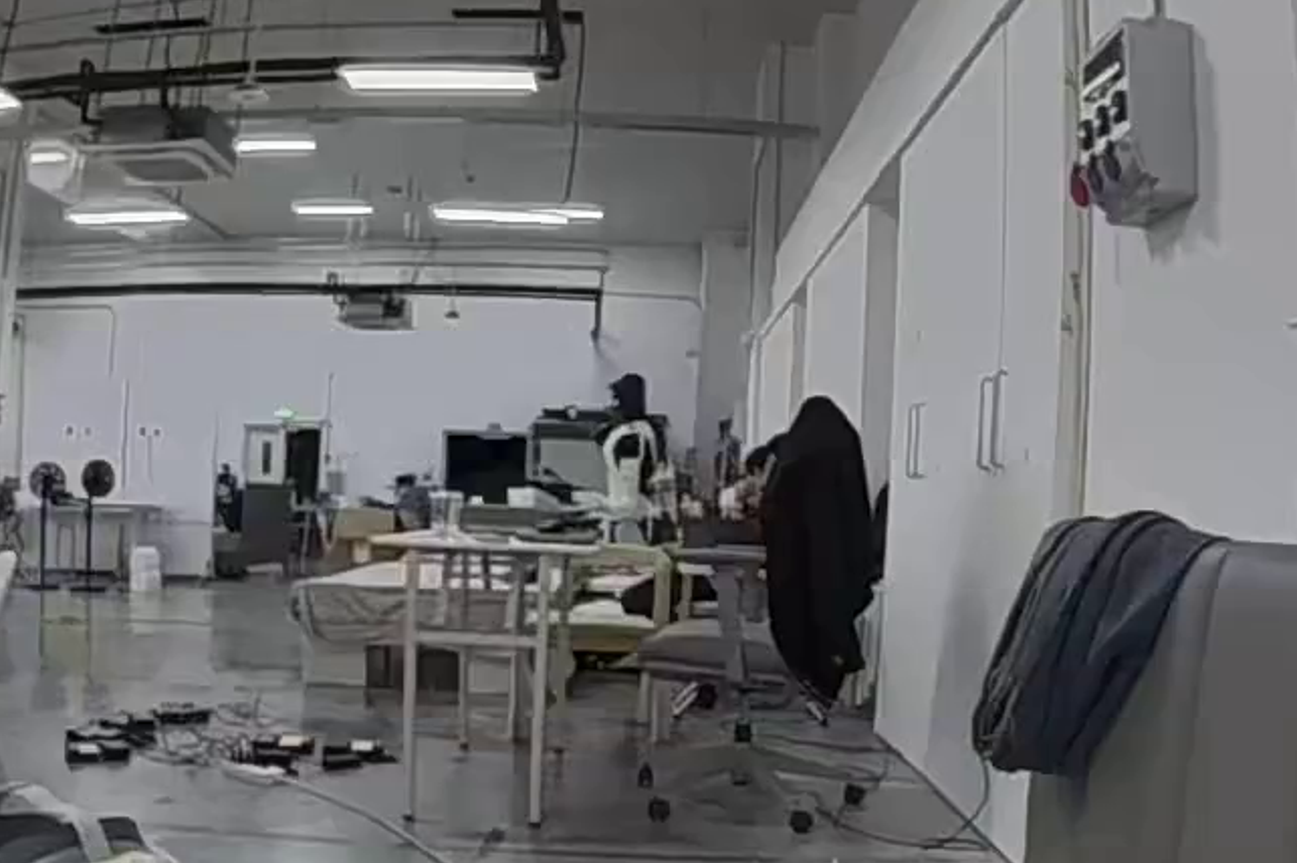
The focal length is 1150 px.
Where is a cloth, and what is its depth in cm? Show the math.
Position in the image: (1098, 583)
Edge pixels: (1000, 770), (1144, 512)
Size in the image = √((1144 - 1000)² + (770 - 512)²) = 295 px
Real size ≈ 23.9 cm
Distance = focal length × real size / size in the image = 1150 × 23.9 / 295 = 93.2 cm
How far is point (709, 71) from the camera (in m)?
6.23
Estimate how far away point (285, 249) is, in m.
5.82
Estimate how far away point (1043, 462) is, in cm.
277.2
